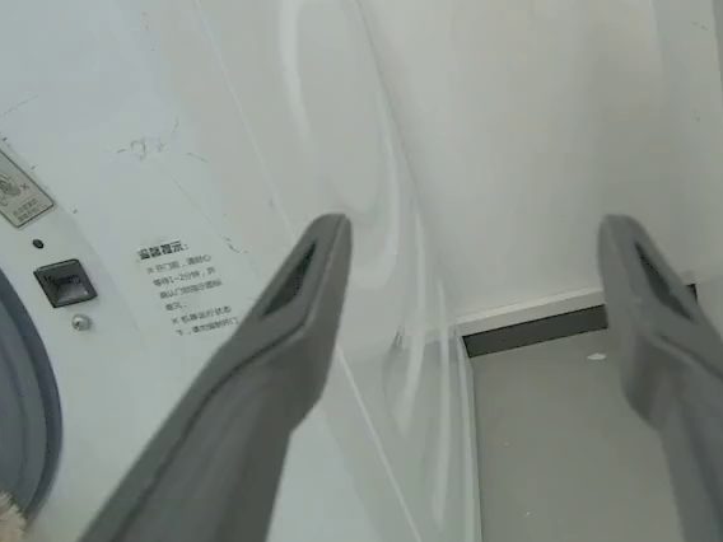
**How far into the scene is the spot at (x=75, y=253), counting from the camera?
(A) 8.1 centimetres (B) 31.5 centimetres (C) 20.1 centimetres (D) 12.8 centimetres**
(B) 31.5 centimetres

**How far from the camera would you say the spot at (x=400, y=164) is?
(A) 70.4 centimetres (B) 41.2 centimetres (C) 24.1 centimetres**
(A) 70.4 centimetres

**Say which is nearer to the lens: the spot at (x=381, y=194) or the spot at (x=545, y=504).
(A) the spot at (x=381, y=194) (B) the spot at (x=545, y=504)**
(A) the spot at (x=381, y=194)

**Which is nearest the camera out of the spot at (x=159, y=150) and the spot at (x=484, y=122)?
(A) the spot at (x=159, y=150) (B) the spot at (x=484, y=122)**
(A) the spot at (x=159, y=150)

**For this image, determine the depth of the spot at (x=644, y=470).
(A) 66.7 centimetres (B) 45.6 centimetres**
(A) 66.7 centimetres

